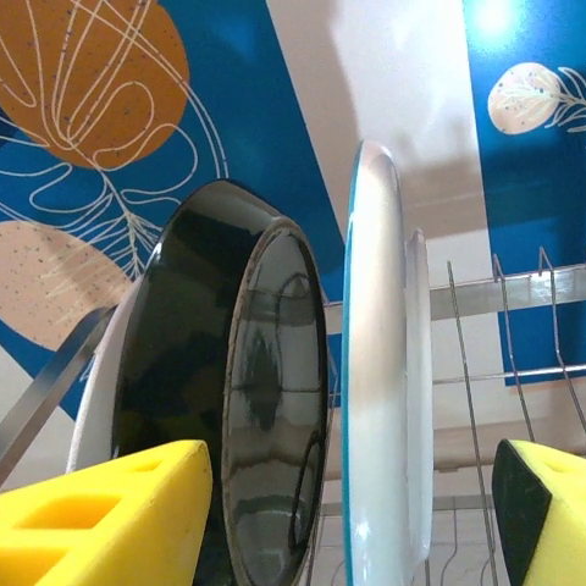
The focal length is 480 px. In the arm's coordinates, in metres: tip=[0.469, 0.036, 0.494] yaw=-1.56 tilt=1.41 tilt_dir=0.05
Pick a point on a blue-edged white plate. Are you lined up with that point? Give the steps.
Blue-edged white plate: pixel (374, 368)
Spot straight below the gripper: (380, 526)
Offset right in the picture: about 0.005 m
Offset up in the picture: about 0.026 m
Picture right, in the arm's axes = (cos(yaw), sin(yaw)) = (cos(-1.56), sin(-1.56)) = (0.011, -1.000)
Picture up, in the arm's axes = (-sin(yaw), cos(yaw)) = (1.000, 0.011)
Move = offset right * picture right + offset up * picture up = 0.005 * (0.011, -1.000) + 0.026 * (1.000, 0.011) = (0.026, -0.005) m
Goal = tip + move = (0.469, 0.036) + (0.026, -0.005) = (0.495, 0.031) m
Length of the move = sqrt(0.026^2 + (-0.005)^2) = 0.026 m
Lined up (within 0.02 m)? 0.026 >= 0.02, so no
